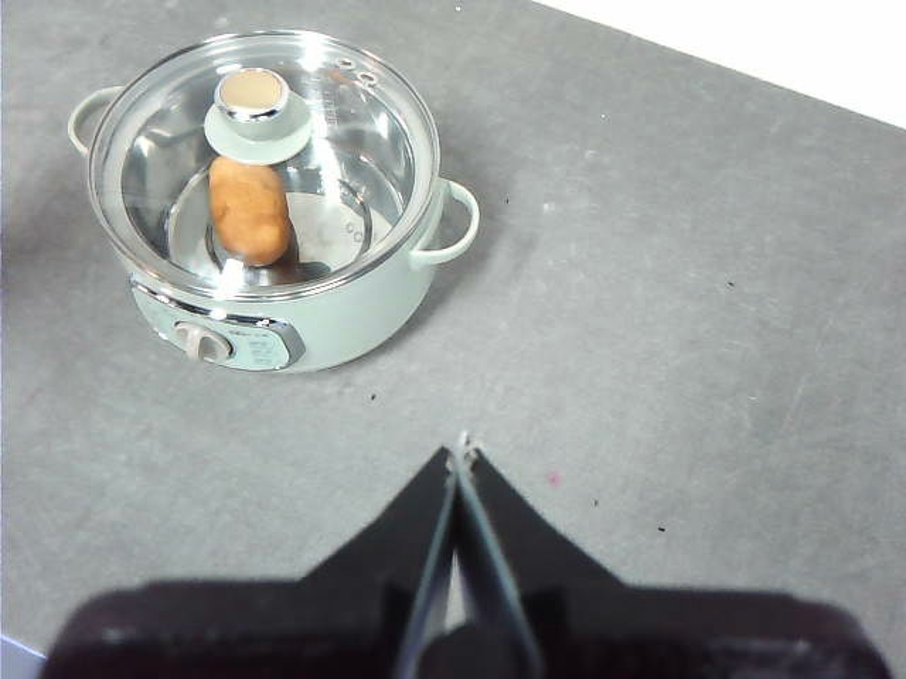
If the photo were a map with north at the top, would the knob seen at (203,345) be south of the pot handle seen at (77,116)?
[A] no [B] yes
B

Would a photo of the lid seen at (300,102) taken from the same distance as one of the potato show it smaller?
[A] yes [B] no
B

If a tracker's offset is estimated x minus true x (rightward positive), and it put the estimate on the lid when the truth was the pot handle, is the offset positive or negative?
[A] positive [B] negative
A

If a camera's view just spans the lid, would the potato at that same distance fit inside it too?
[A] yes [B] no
A

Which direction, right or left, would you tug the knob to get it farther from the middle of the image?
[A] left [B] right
A

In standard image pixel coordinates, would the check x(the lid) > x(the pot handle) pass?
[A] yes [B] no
A

